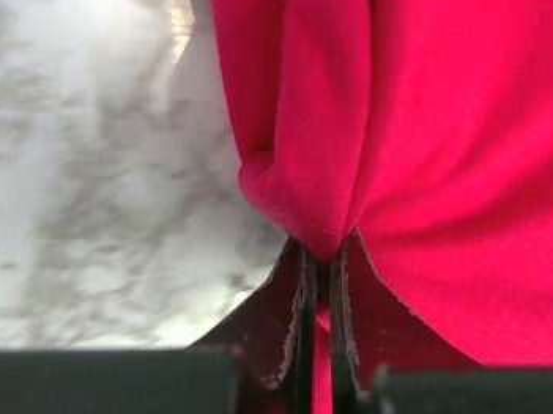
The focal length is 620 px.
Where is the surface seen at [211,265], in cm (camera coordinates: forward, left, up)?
(14.6, 1.5, -1.3)

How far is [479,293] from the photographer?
6.85 inches

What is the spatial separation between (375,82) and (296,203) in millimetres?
32

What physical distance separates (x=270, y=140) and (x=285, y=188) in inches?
0.49

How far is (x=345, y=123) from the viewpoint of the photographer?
0.416ft

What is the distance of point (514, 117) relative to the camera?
0.504 ft

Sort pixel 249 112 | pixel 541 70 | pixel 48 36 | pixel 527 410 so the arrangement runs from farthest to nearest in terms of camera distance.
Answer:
pixel 541 70, pixel 249 112, pixel 48 36, pixel 527 410

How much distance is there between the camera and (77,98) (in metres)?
0.117

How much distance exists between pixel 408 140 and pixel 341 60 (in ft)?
0.095

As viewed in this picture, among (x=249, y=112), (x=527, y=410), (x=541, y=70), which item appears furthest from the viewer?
(x=541, y=70)

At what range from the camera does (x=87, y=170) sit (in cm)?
12.4

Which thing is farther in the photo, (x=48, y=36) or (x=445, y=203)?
(x=445, y=203)

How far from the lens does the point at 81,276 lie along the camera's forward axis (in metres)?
0.133

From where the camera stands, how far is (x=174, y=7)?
11.7cm

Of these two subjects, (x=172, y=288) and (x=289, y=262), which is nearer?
(x=289, y=262)

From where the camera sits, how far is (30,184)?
12.0 centimetres

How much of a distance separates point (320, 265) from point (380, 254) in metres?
0.038

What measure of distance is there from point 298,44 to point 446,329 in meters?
0.095

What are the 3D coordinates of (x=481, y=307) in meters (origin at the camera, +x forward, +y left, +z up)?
(0.176, -0.059, -0.029)

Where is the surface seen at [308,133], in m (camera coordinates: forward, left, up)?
(0.126, -0.007, 0.015)

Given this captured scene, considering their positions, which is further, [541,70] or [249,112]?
[541,70]

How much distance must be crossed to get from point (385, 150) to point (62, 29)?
70mm

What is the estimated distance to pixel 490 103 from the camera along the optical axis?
150 millimetres
